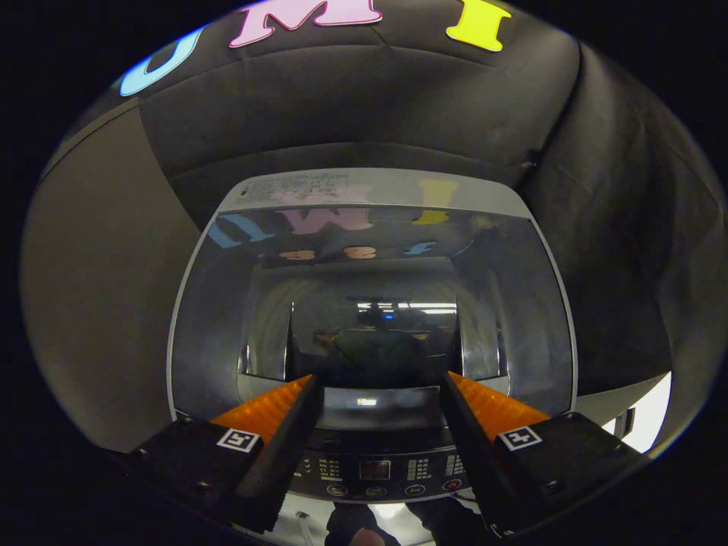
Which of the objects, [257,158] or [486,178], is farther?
[486,178]

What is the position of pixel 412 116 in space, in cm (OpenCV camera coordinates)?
(11.2, -45.8, 50.1)

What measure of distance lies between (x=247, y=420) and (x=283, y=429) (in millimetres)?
19

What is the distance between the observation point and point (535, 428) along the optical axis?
0.195ft

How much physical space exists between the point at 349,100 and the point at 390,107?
3.94 inches

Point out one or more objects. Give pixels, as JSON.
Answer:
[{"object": "control panel", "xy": [377, 469]}, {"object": "washing machine lid", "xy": [377, 258]}]

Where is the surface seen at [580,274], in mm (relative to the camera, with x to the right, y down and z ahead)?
(630, -3, 523)

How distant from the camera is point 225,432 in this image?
65 millimetres

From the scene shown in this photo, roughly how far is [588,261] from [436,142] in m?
0.577

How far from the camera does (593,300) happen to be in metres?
0.477

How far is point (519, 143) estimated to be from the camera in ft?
1.773

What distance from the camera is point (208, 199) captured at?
0.650m

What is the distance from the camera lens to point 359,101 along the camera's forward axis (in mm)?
460

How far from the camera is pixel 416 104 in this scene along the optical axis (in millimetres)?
468

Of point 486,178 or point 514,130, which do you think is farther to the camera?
point 486,178

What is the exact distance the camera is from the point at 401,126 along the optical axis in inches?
20.83

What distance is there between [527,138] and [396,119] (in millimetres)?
402

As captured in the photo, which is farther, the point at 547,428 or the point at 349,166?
the point at 349,166
